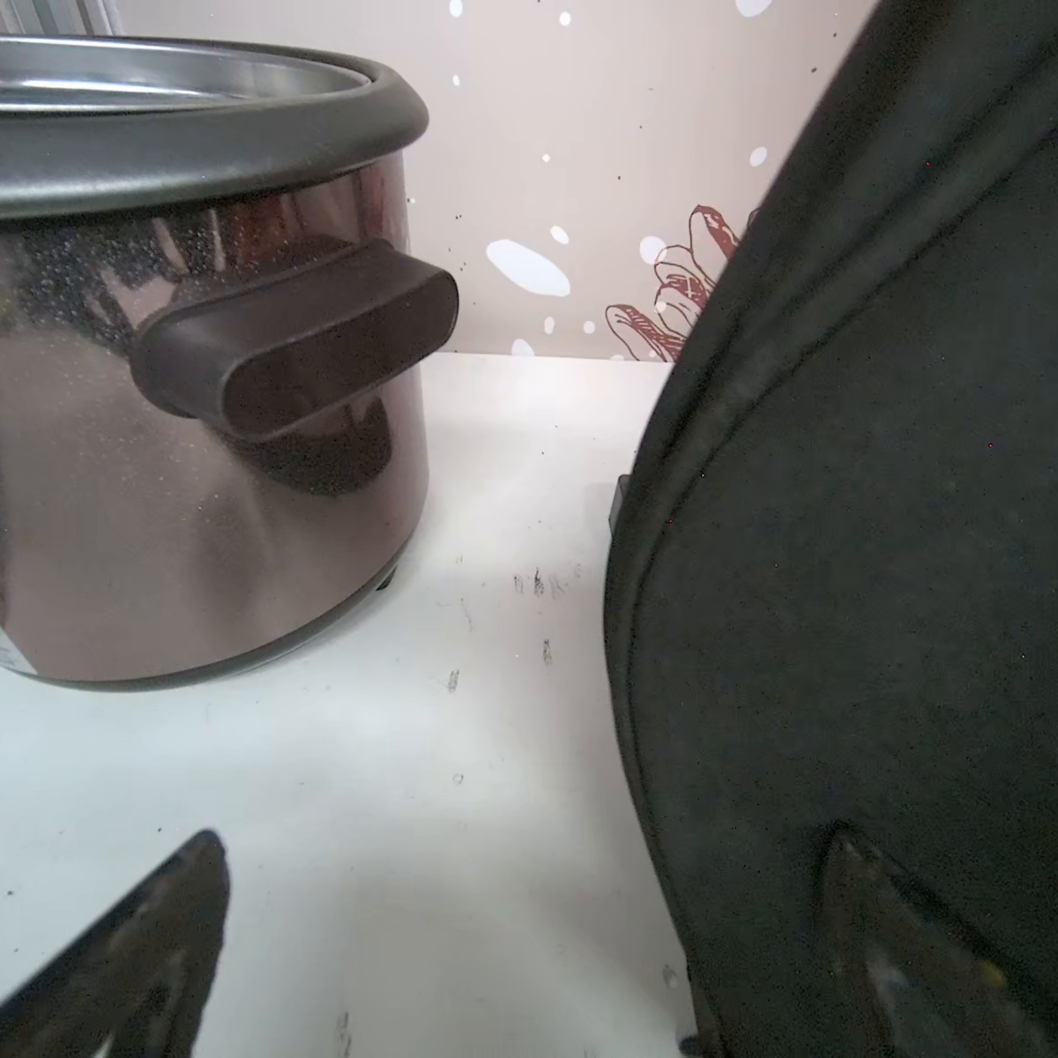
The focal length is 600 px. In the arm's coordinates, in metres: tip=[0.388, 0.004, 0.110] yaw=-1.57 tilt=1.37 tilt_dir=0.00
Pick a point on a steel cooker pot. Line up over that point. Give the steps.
Steel cooker pot: pixel (54, 284)
Spot straight below the gripper: (512, 1036)
Error right in the image ≈ -0.098 m
Error up in the image ≈ 0.079 m
Image right, in the arm's axes = (cos(yaw), sin(yaw)) = (cos(-1.57), sin(-1.57)) = (0.001, -1.000)
Image up, in the arm's axes = (-sin(yaw), cos(yaw)) = (1.000, 0.001)
Move = error right · image right + error up · image up = -0.098 · (0.001, -1.000) + 0.079 · (1.000, 0.001) = (0.079, 0.098) m
Goal = tip + move = (0.388, 0.004) + (0.079, 0.098) = (0.467, 0.102) m
Distance to move = √(0.079² + 0.098²) = 0.126 m
Already lined up (within 0.02 m)? 0.126 ≥ 0.02, so no
